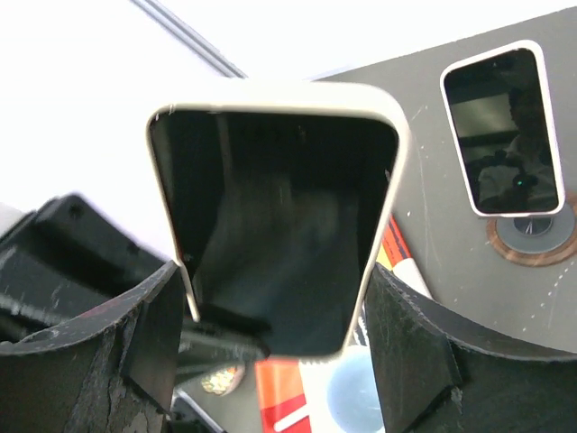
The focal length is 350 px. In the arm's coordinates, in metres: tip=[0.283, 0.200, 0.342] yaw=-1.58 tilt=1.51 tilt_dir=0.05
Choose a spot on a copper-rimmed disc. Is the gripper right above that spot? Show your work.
Copper-rimmed disc: pixel (565, 250)
Going straight down, the gripper lands at: (279, 267)
Offset right in the picture ≈ 0.098 m
Offset up in the picture ≈ 0.105 m
Picture right, in the arm's axes = (cos(yaw), sin(yaw)) = (cos(-1.58), sin(-1.58)) = (-0.009, -1.000)
Picture up, in the arm's axes = (-sin(yaw), cos(yaw)) = (1.000, -0.009)
Move = offset right × picture right + offset up × picture up = 0.098 × (-0.009, -1.000) + 0.105 × (1.000, -0.009) = (0.104, -0.099) m
New position = tip + move = (0.283, 0.200) + (0.104, -0.099) = (0.387, 0.101) m
Length of the move = √(0.104² + (-0.099)²) = 0.144 m
Lined up (within 0.02 m)? 0.144 ≥ 0.02, so no
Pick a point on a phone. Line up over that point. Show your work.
Phone: pixel (496, 90)
Going straight down, the gripper lands at: (279, 267)
Offset right in the picture ≈ 0.104 m
Offset up in the picture ≈ 0.181 m
Picture right, in the arm's axes = (cos(yaw), sin(yaw)) = (cos(-1.58), sin(-1.58)) = (-0.009, -1.000)
Picture up, in the arm's axes = (-sin(yaw), cos(yaw)) = (1.000, -0.009)
Move = offset right × picture right + offset up × picture up = 0.104 × (-0.009, -1.000) + 0.181 × (1.000, -0.009) = (0.180, -0.106) m
New position = tip + move = (0.283, 0.200) + (0.180, -0.106) = (0.463, 0.094) m
Length of the move = √(0.180² + (-0.106)²) = 0.209 m
Lined up before the move (within 0.02 m)? 0.209 ≥ 0.02, so no
